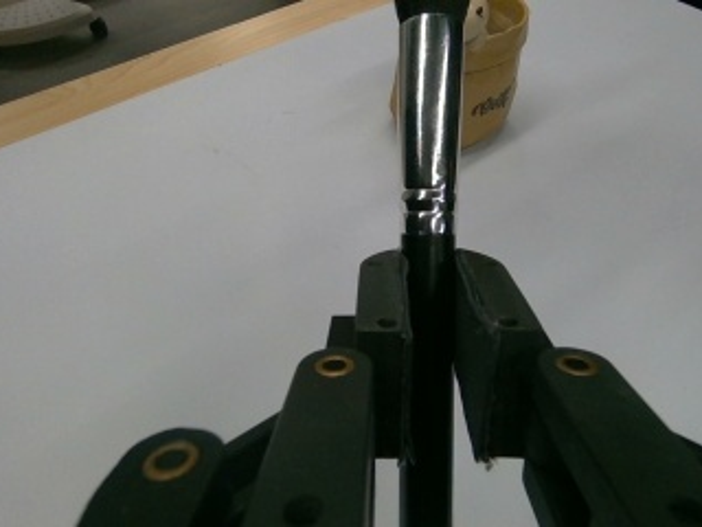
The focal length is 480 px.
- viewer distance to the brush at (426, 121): 8.4 centimeters
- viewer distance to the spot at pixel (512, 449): 7.6 centimeters
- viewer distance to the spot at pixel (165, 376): 23.3 centimeters
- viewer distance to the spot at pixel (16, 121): 39.7 centimeters
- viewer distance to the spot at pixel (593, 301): 24.2 centimeters
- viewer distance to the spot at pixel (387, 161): 31.6 centimeters
